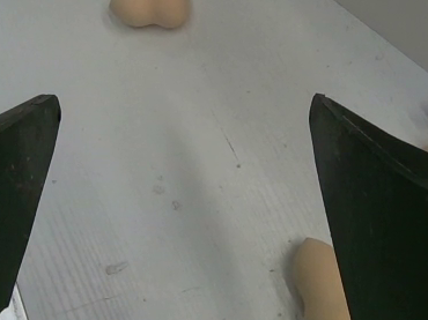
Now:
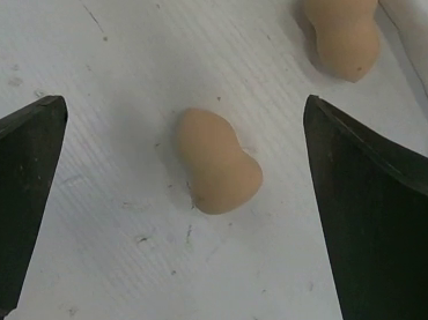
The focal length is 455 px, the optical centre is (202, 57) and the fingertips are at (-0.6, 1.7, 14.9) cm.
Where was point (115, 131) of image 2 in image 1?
[235, 249]
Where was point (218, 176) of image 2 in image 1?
[332, 306]
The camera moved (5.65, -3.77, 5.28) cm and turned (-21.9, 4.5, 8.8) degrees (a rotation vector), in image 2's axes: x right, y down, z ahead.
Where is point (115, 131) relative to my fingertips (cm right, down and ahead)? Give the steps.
Same point in image 1: (235, 249)
Lens distortion: small
Without the rotation = (235, 249) rotated by (21.9, -4.5, -8.8) degrees = (212, 61)
Disparity in x = 212 - 115 = 97 px
Pixels from centre = 212 - 202 = 10 px
Depth = (focal length * move right - pixels from centre * move ahead) / disparity = (455 * 5.65 - 10 * 5.28) / 97 = (2570.75 - 52.8) / 97 = 2517.95 / 97 = 26.0 cm
Right of the camera = (x - centre x) * depth / focal length = (115 - 202) * 26.0 / 455 = -5.0 cm
Down from the camera = (y - centre y) * depth / focal length = (131 - 57) * 26.0 / 455 = 4.2 cm
From the fingertips = (right, down, depth) - fingertips = (-5.0, 4.2, 26.0) - (-0.6, 1.7, 14.9) = (-4.4, 2.5, 11.1) cm
Would closing now pinch that exact spot? no
